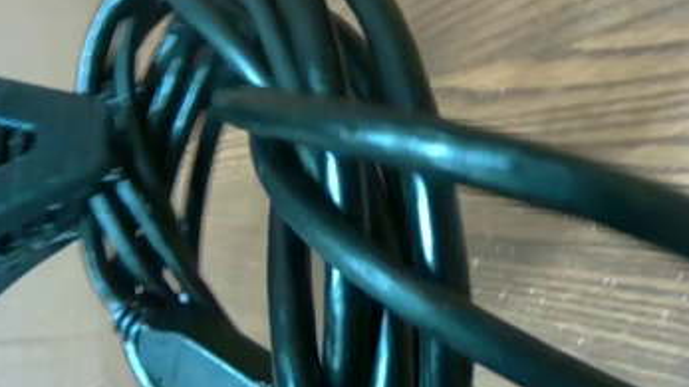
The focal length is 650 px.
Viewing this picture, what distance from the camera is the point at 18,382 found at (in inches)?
32.74

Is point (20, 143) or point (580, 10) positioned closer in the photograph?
point (20, 143)

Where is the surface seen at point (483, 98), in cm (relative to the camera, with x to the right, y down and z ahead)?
(6.1, -4.1, 27.4)

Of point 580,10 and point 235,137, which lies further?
point 235,137

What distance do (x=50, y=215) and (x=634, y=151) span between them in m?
0.177

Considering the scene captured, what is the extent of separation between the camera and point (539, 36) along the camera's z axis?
247 mm

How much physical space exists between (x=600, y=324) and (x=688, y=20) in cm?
10.8

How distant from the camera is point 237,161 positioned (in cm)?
50.1

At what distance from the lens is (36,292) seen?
832 millimetres

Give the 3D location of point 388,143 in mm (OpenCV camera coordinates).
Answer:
(5, -5, 68)

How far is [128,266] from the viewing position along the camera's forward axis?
143 mm

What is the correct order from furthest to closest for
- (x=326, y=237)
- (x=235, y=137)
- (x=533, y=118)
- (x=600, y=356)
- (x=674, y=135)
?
(x=235, y=137)
(x=533, y=118)
(x=600, y=356)
(x=674, y=135)
(x=326, y=237)

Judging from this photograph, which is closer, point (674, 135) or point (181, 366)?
point (181, 366)

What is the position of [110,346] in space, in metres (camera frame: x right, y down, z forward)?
(-0.290, 0.190, 0.843)

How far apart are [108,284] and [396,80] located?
0.315ft

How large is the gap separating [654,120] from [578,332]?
82 millimetres

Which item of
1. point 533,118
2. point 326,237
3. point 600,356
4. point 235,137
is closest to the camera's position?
point 326,237

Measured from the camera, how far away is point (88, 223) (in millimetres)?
142

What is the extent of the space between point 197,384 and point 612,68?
0.172 metres

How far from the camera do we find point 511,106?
26.0 cm

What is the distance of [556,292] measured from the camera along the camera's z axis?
0.794 ft

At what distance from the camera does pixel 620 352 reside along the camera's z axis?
0.219 m

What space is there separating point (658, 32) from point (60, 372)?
0.844 m
